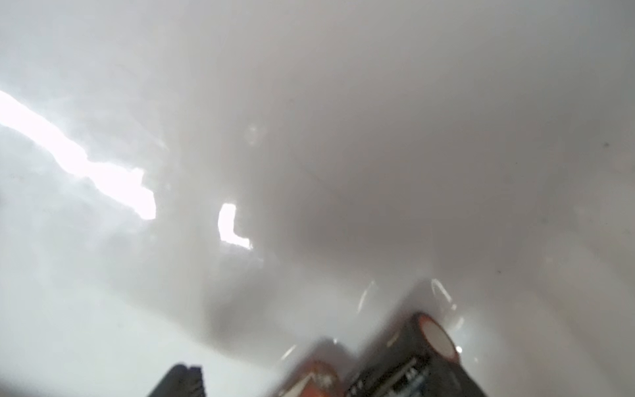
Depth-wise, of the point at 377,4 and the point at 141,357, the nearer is the point at 377,4.
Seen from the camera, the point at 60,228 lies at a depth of 9.0 cm.
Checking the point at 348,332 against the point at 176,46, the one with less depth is the point at 176,46.
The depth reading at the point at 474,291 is 10.8 cm.
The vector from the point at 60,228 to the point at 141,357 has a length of 3.6 cm.
